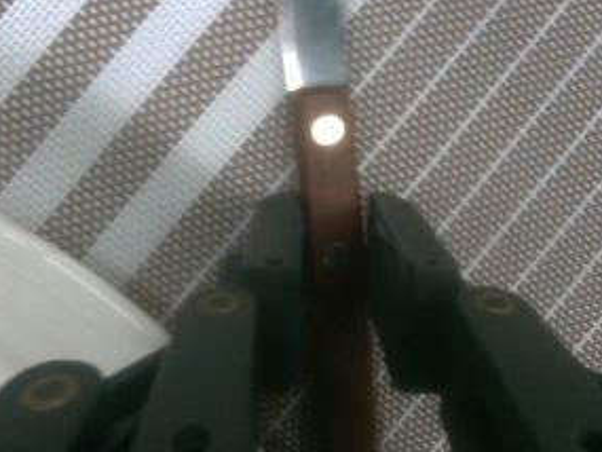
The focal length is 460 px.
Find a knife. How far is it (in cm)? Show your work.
Pixel: (311, 30)
Edges: (303, 200), (357, 195)
Span in pixels = sqrt((357 - 303)^2 + (200 - 195)^2) = 54 px
Physical span ≈ 1.1 cm
Distance = focal length * physical span / span in pixels = 460 * 1.1 / 54 = 9.4 cm
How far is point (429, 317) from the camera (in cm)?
7.2
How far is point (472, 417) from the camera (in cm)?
6.2
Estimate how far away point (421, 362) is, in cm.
7.5
